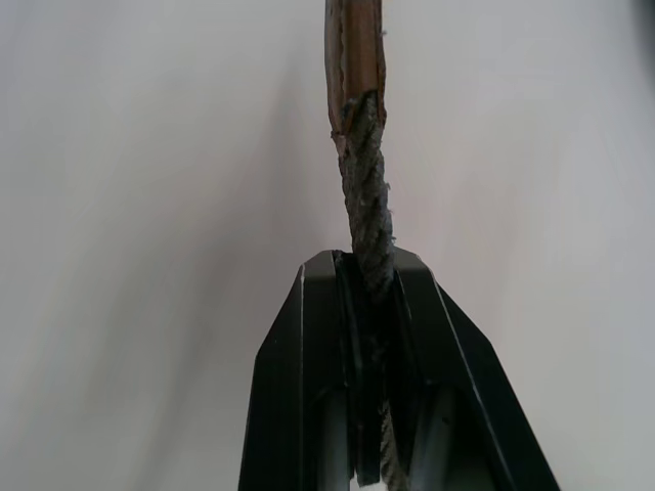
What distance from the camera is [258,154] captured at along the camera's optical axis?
0.479 ft

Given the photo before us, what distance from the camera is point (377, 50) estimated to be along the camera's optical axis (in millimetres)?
67

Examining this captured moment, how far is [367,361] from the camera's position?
0.065 m

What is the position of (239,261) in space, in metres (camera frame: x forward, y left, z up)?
(0.136, 0.030, -0.008)

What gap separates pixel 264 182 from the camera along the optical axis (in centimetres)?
14.4

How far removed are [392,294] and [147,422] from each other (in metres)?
0.100

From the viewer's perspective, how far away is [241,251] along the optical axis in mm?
137

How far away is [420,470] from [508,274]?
0.300 feet

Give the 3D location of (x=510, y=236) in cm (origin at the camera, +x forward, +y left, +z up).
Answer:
(14.1, -6.4, 0.1)

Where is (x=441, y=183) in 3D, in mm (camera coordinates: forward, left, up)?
(143, -40, 20)

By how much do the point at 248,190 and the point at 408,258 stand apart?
0.280ft

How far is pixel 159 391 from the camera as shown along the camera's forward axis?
126 mm

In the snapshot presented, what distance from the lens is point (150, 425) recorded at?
0.406 ft

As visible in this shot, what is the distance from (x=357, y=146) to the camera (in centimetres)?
6.6

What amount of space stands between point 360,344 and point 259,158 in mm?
98

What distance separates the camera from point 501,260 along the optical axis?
0.138 metres

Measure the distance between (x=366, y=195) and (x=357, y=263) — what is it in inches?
0.54
